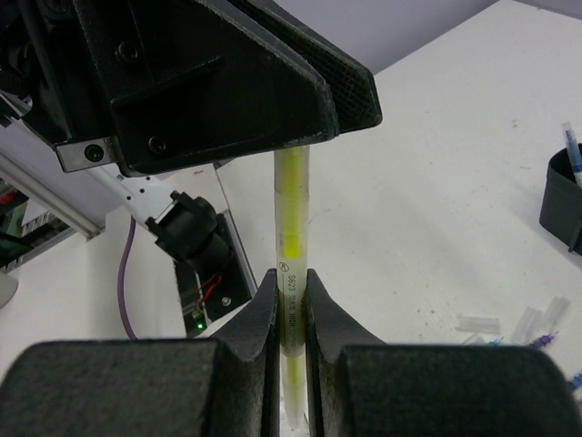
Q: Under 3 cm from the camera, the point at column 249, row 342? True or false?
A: false
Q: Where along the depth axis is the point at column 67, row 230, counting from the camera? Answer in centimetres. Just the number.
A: 83
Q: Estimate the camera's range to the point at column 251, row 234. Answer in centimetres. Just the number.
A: 61
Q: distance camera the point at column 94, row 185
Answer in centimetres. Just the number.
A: 73
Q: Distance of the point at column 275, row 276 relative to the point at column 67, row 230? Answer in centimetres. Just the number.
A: 88
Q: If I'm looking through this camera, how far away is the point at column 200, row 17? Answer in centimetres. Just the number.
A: 8
